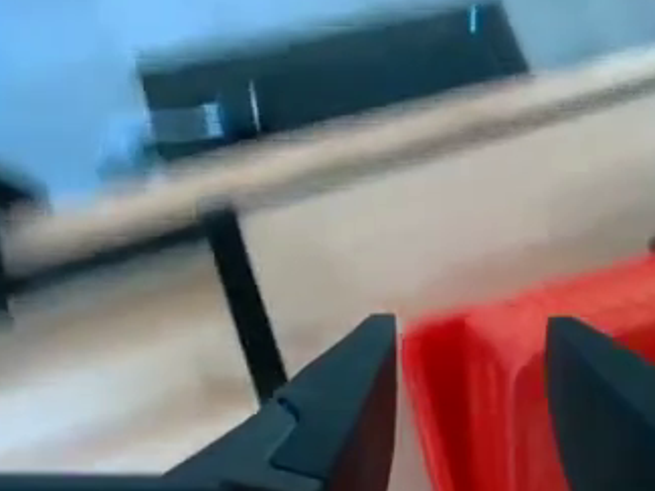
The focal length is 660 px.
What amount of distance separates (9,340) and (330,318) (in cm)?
21.0

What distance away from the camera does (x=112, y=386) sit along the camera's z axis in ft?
1.23

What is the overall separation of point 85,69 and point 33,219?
928 millimetres

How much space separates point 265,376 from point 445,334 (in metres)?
0.06

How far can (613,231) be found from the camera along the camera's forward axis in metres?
0.26

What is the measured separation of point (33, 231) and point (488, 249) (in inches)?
9.61

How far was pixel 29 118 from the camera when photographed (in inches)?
47.01

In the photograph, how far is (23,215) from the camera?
374 millimetres

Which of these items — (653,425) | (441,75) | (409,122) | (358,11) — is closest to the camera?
(653,425)

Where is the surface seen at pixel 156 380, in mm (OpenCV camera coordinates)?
(-92, 74, 378)

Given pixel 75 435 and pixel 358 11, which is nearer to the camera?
pixel 75 435

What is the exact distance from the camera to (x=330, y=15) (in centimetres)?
127.2

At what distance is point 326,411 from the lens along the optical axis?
0.07 meters

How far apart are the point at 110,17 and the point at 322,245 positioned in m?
1.12

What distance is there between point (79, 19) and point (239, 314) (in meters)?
1.16

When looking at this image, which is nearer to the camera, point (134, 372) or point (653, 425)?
point (653, 425)

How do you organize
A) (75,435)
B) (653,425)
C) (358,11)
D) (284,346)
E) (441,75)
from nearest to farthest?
1. (653,425)
2. (284,346)
3. (75,435)
4. (441,75)
5. (358,11)

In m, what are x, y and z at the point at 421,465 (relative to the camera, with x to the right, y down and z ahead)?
(0.036, 0.083, 0.246)

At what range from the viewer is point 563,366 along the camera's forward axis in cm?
9.1

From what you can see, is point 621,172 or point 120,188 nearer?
point 621,172

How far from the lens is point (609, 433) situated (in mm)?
75

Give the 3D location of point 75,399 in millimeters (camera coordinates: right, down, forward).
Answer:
(-132, 82, 373)

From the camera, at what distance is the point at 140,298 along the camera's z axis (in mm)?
380
